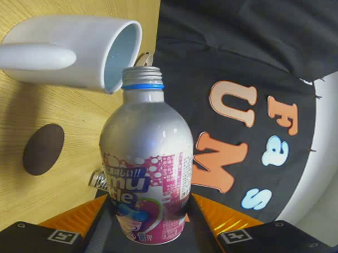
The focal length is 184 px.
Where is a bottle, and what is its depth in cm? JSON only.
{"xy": [148, 159], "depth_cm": 10.4}
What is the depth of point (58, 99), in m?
0.256
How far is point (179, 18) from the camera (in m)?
0.605
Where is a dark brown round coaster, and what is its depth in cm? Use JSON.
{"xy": [43, 149], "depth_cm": 27.2}
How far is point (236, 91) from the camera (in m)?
0.797
